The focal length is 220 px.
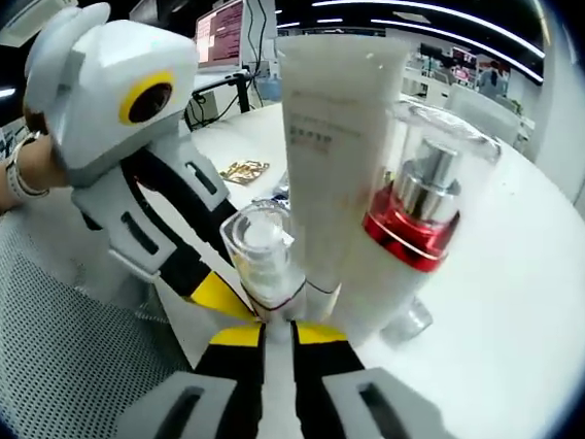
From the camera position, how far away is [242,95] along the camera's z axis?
2.170ft

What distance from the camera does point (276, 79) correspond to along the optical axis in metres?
2.99

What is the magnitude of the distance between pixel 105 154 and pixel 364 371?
0.13m

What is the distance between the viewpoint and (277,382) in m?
0.13

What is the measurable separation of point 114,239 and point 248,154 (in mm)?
328

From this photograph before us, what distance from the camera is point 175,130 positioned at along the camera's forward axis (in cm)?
11.4

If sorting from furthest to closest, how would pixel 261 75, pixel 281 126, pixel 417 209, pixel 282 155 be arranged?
1. pixel 261 75
2. pixel 281 126
3. pixel 282 155
4. pixel 417 209

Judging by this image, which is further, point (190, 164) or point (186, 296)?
point (190, 164)

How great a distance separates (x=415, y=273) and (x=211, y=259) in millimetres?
199

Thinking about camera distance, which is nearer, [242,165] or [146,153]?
[146,153]

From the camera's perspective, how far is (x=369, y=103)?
6.4cm

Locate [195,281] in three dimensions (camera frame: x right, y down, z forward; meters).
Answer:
(-0.051, 0.033, 0.103)

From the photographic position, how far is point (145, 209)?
9.6cm

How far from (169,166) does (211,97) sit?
1906 millimetres

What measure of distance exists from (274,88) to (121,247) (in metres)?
3.62

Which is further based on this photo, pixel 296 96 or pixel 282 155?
pixel 282 155

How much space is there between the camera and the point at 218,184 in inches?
5.15

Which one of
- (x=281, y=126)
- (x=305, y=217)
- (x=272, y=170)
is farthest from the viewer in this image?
(x=281, y=126)

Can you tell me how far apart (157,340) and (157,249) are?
13.4 cm

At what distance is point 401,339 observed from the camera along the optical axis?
14.8 cm

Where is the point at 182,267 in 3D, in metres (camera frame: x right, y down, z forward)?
(-0.057, 0.025, 0.100)

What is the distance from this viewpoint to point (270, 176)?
1.054ft

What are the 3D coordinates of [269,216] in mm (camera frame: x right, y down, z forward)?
(-9, -1, 85)
